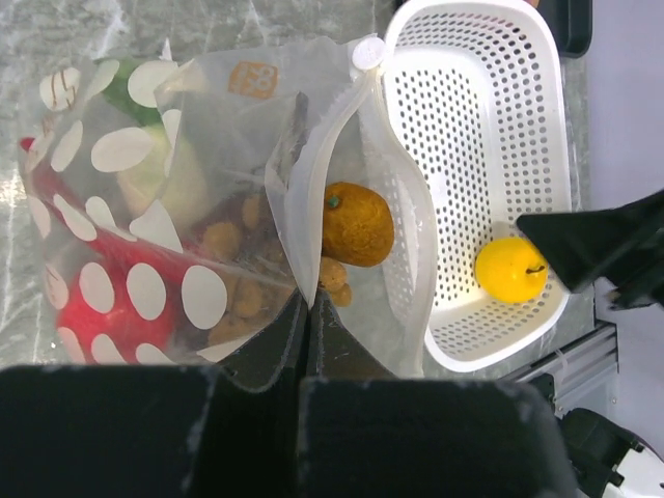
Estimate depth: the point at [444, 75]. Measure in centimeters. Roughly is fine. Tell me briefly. The depth of the point at [444, 75] is 46 cm.
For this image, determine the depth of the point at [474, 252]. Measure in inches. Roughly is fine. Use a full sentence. In camera coordinates, the point at [474, 252] has a depth of 20 in.
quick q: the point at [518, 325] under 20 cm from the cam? No.
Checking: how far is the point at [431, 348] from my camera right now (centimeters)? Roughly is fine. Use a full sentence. Along the camera's viewing axis, the point at [431, 348] is 38 cm out.
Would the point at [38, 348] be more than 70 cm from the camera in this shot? No.
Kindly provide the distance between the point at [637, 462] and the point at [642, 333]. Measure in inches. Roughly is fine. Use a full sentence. The direct distance between the point at [637, 462] and the point at [642, 333] works out to 13 in.
